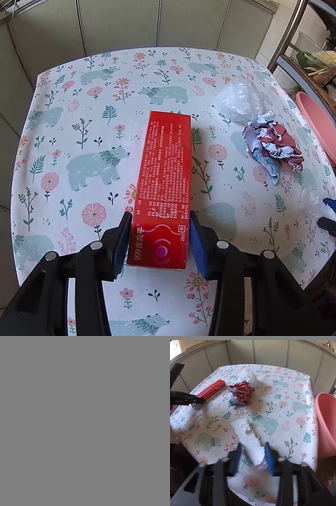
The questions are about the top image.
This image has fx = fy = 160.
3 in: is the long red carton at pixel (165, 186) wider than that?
no

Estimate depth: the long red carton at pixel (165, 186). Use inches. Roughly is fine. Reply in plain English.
Maybe 5 in.

